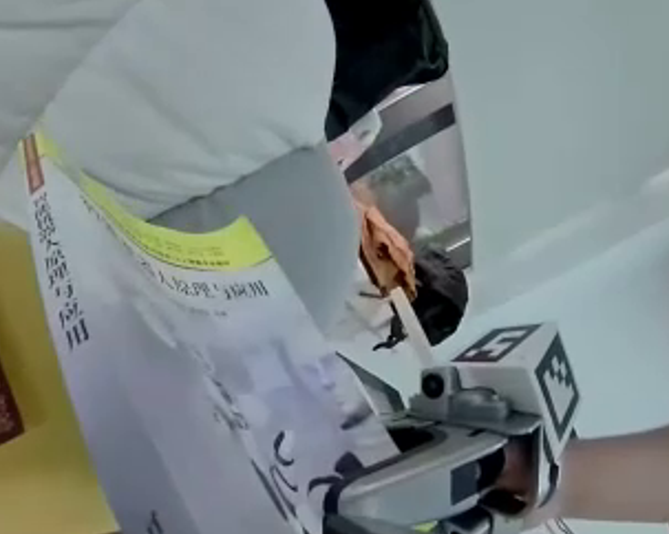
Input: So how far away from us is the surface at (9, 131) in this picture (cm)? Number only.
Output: 18.4
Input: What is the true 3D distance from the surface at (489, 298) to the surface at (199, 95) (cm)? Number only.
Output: 155.8
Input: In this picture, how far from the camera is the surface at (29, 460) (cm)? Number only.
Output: 14.3
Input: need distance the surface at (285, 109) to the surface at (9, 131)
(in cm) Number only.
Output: 24.4
